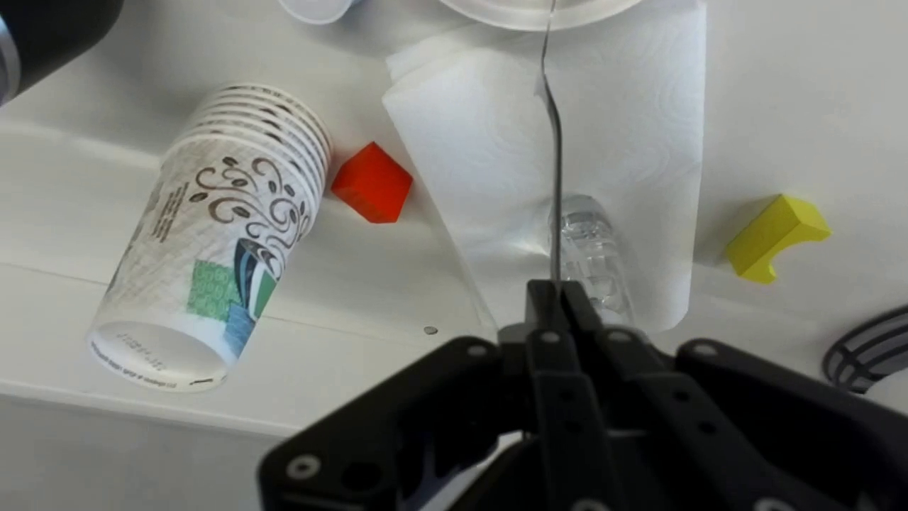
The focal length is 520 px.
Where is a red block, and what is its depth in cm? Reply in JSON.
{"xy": [373, 184], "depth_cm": 34.3}
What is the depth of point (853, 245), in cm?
40.2
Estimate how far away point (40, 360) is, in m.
0.428
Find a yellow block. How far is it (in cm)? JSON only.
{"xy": [777, 237], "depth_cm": 36.7}
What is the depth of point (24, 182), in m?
0.389
